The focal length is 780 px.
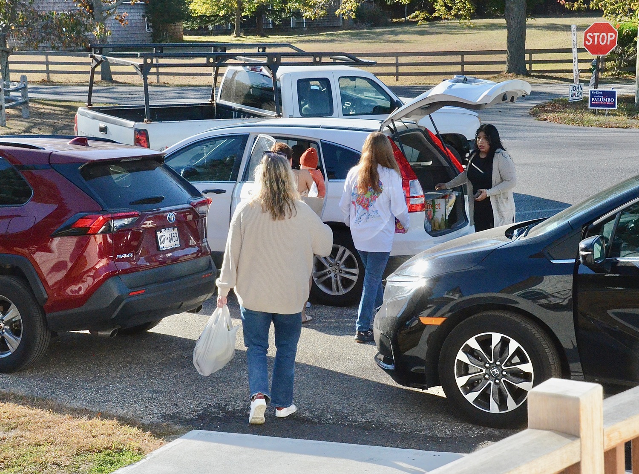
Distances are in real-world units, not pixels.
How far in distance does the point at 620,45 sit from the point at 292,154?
31515mm

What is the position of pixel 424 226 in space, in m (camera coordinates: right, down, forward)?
(1.01, -0.10, 7.50)

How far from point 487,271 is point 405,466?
130 centimetres

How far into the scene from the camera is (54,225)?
577cm

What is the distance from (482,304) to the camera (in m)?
4.82

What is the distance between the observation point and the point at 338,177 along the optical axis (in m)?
7.72

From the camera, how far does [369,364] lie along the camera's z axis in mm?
6141

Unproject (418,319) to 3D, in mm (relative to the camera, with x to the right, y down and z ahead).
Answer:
(633, 532, 5012)

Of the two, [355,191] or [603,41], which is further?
[603,41]

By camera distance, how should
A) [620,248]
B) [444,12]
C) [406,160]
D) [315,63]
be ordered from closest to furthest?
[620,248] < [406,160] < [315,63] < [444,12]

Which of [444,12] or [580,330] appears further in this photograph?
[444,12]

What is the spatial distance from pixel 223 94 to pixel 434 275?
9.10m

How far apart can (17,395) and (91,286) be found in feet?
2.97

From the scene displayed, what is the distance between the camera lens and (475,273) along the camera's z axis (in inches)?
190

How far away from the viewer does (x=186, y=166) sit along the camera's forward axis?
8.55 m

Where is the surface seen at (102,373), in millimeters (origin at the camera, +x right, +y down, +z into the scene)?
(-1667, 1047, 6008)

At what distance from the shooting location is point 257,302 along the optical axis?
16.0 ft

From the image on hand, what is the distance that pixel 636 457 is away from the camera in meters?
2.03

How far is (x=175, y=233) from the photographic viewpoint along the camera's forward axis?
20.3ft

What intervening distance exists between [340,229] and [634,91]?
24145mm

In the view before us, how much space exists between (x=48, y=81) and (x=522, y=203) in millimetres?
27305

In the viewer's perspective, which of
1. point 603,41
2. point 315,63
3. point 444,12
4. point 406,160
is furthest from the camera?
point 444,12
